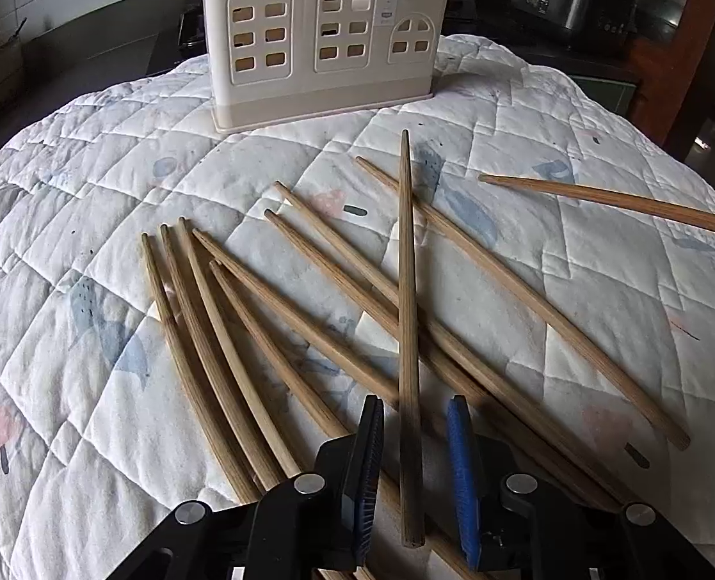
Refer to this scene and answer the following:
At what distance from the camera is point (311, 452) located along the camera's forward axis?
12.6 centimetres

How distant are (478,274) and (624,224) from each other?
13.1 centimetres

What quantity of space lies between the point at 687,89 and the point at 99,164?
1186 millimetres

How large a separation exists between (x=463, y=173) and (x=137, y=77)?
534mm

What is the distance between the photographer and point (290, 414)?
0.136m

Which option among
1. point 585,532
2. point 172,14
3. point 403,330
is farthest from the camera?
point 172,14

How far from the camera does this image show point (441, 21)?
27.4 cm

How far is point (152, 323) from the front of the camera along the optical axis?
162mm

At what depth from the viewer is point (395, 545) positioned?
0.106 metres

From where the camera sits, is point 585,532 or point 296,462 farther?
point 296,462

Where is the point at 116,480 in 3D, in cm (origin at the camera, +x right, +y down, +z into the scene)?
(-9.4, 6.9, 11.6)

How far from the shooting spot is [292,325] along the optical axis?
0.159 m

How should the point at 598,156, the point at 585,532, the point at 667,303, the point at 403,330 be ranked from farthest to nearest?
the point at 598,156, the point at 667,303, the point at 403,330, the point at 585,532

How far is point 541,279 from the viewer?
18.3cm

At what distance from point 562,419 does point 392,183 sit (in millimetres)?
159

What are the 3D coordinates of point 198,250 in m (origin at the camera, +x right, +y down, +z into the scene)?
(-0.080, -0.020, 0.185)

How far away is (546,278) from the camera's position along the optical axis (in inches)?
7.22

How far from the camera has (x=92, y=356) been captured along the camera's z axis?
5.88 inches

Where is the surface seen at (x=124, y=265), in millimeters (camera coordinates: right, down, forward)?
(-126, -14, 185)

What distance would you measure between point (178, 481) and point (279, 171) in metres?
0.185

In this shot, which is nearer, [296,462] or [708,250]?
[296,462]

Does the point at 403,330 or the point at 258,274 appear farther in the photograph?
the point at 258,274

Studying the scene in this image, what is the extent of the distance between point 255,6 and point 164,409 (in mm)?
247
